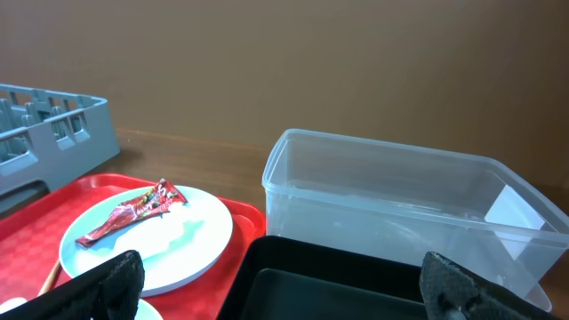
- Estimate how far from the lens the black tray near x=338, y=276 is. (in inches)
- ~12.4 inches
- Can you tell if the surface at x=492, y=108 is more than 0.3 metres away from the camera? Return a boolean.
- true
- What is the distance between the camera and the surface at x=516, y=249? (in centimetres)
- ~27.4 centimetres
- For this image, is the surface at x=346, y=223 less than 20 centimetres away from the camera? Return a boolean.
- false
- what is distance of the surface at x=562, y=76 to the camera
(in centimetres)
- ~50.2 centimetres
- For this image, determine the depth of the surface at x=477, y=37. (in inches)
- ~19.5 inches
